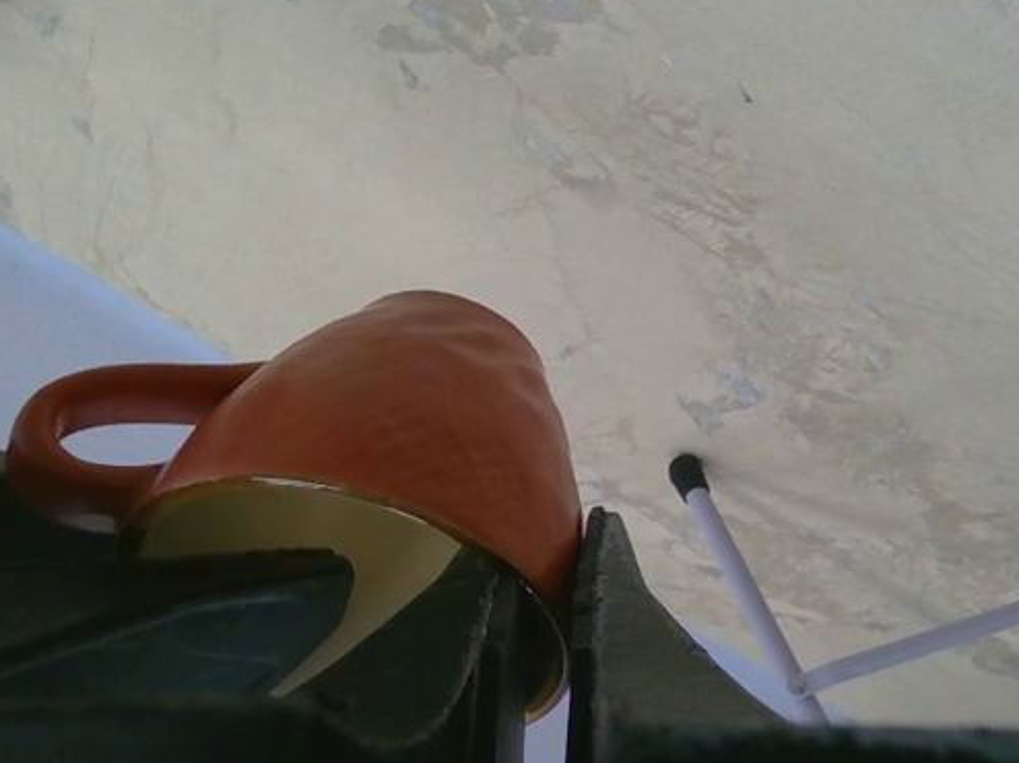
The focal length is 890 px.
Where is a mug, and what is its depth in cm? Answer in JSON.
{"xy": [376, 446], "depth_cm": 11.5}
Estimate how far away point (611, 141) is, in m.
0.384
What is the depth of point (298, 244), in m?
0.537
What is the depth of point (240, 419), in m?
0.120
